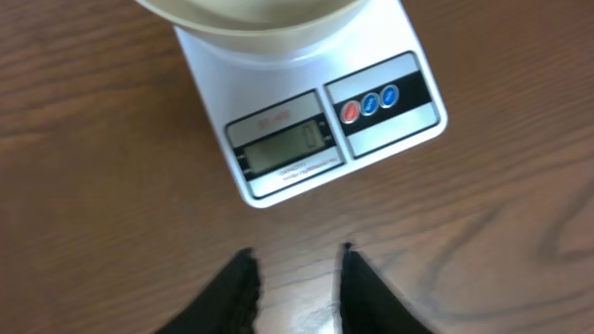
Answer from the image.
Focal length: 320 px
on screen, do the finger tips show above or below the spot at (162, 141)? below
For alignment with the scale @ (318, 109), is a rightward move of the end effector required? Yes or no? yes
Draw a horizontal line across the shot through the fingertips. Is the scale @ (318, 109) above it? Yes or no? yes
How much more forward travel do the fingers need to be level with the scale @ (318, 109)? 140 mm
